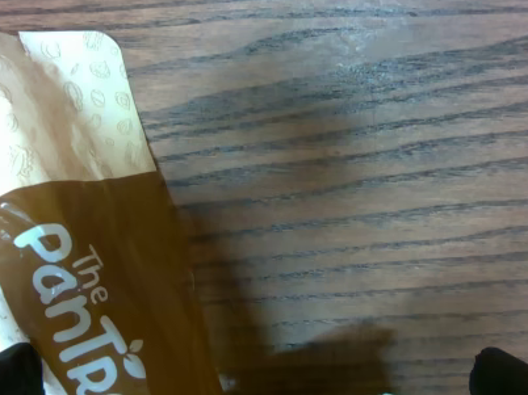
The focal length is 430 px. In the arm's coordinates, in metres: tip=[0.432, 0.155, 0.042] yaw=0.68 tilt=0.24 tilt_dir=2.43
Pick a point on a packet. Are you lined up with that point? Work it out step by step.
Packet: pixel (19, 240)
Spot straight below the gripper: (274, 289)
Gap right in the picture ≈ -0.053 m
Gap up in the picture ≈ 0.029 m
Picture right, in the arm's axes = (cos(yaw), sin(yaw)) = (cos(0.68), sin(0.68)) = (0.778, 0.629)
Picture up, in the arm's axes = (-sin(yaw), cos(yaw)) = (-0.629, 0.778)
Move = gap right * picture right + gap up * picture up = -0.053 * (0.778, 0.629) + 0.029 * (-0.629, 0.778) = (-0.059, -0.011) m
Goal = tip + move = (0.432, 0.155) + (-0.059, -0.011) = (0.373, 0.144) m
Distance to move = sqrt((-0.059)^2 + (-0.011)^2) = 0.060 m
Lined up (within 0.02 m)? 0.060 >= 0.02, so no
